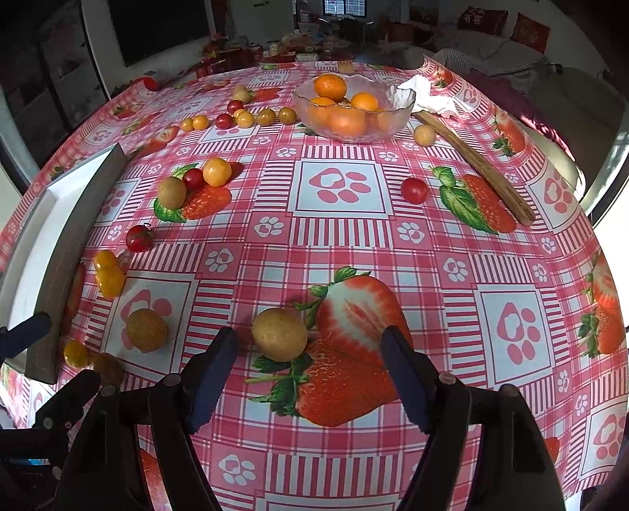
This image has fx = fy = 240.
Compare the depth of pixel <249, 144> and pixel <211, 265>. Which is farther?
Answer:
pixel <249, 144>
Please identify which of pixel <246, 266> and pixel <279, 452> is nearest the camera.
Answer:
pixel <279, 452>
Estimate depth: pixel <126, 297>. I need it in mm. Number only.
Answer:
138
